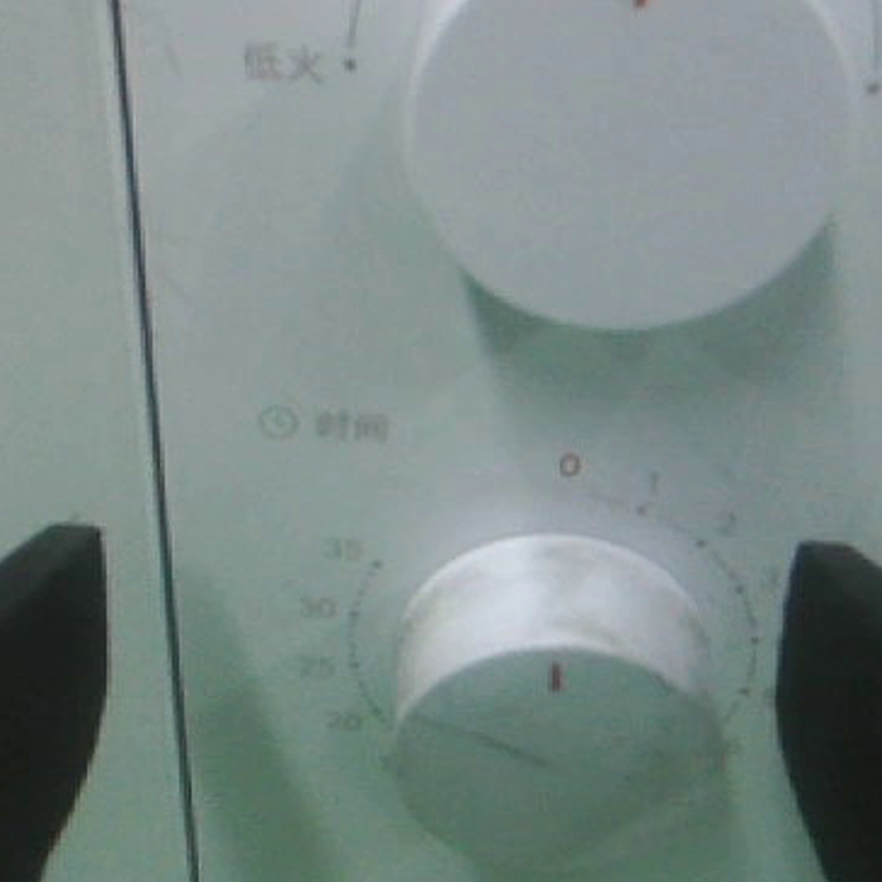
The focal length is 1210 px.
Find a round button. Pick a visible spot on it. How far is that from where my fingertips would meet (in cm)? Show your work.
Where the fingertips would meet: pixel (459, 617), depth ~ 12.0 cm
Round button: pixel (636, 86), depth ~ 9.8 cm
Ahead = object depth - fingertip depth = 9.8 - 12.0 = -2.2 cm
Right of the fingertips ~ 1.4 cm
Down from the fingertips ~ -4.9 cm
Distance = sqrt(ahead**2 + right**2 + down**2) = sqrt((-2.2)**2 + 1.4**2 + (-4.9)**2) = 5.6 cm
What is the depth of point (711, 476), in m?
0.134
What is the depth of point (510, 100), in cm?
9.9
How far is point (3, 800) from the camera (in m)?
0.088
